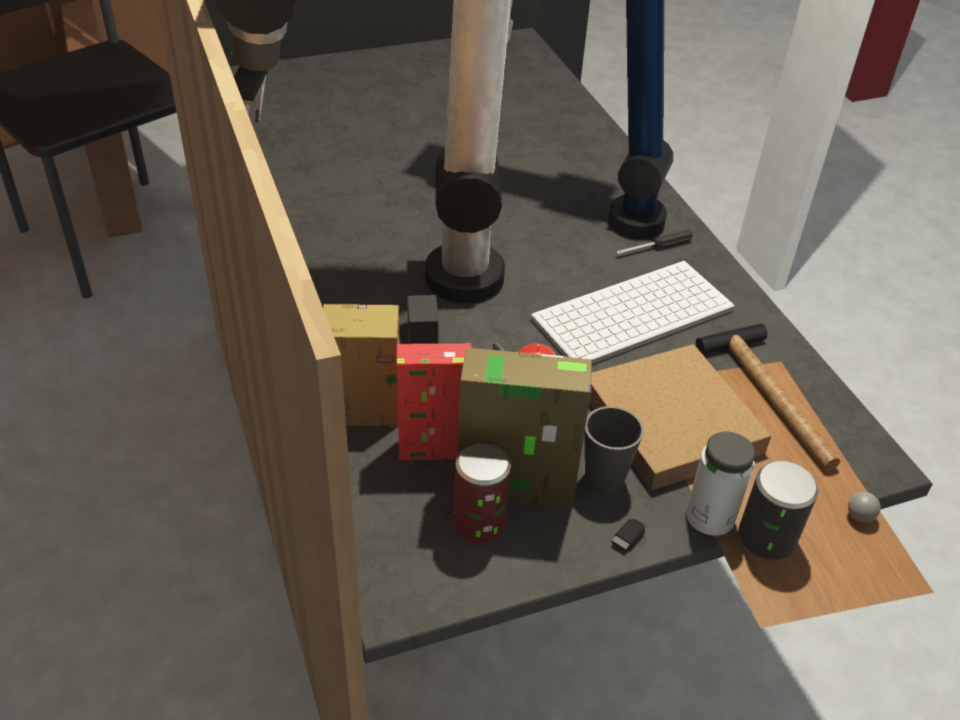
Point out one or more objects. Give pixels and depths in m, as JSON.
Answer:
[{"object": "cup", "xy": [606, 460], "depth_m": 1.286}]

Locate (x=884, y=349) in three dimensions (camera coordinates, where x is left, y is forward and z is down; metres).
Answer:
(-1.065, 2.681, -0.028)

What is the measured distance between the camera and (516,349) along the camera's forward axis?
1.542 meters

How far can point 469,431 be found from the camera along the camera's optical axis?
124.2 centimetres

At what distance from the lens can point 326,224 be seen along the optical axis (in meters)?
1.757

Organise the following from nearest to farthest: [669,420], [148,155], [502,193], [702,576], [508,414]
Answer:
[508,414]
[669,420]
[502,193]
[702,576]
[148,155]

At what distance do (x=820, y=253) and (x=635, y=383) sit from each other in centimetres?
175.4

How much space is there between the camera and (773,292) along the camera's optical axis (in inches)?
111.74

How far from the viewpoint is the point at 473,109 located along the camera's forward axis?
1.408 metres

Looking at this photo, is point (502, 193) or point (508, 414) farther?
point (502, 193)

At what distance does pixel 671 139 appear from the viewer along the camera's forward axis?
11.212ft

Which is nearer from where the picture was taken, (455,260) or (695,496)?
(695,496)

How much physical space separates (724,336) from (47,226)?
2155 millimetres

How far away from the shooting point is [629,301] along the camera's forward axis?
5.282ft

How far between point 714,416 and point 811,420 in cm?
16.0

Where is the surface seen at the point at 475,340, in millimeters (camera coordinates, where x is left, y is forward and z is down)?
(7, 1554, -30)

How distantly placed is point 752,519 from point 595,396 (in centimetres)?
29.3

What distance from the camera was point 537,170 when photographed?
190.8 cm
